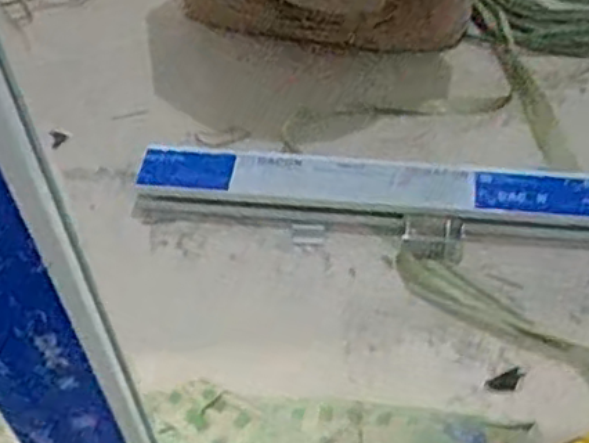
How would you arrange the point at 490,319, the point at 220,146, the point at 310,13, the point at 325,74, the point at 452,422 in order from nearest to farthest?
the point at 452,422
the point at 490,319
the point at 220,146
the point at 310,13
the point at 325,74

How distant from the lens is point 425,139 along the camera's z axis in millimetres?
960

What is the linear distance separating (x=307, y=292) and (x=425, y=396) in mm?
159

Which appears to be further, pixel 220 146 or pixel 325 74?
pixel 325 74

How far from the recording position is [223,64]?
46.09 inches

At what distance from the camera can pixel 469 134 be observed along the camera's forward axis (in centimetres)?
94.4

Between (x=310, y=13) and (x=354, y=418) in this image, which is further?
(x=310, y=13)

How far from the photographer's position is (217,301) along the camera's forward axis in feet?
2.656

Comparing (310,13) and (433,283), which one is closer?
(433,283)

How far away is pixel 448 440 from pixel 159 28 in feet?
2.384

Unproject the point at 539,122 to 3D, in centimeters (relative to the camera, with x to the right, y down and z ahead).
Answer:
(26.9, -10.8, 92.1)

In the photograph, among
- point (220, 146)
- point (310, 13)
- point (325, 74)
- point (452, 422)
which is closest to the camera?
point (452, 422)

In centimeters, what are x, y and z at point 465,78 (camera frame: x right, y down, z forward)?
(21.5, -18.1, 106.5)

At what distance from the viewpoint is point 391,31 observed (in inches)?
41.12

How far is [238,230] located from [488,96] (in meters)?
0.350

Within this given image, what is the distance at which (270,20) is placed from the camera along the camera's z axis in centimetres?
106.4

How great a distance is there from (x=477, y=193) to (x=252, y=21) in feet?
1.371

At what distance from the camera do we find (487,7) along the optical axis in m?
1.005

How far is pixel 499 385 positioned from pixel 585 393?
0.232ft

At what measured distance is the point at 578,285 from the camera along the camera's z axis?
76.4 centimetres

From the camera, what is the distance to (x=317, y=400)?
0.709 meters

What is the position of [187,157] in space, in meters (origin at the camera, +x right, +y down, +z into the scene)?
(-0.111, -0.067, 0.888)

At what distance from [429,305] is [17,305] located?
1.601ft
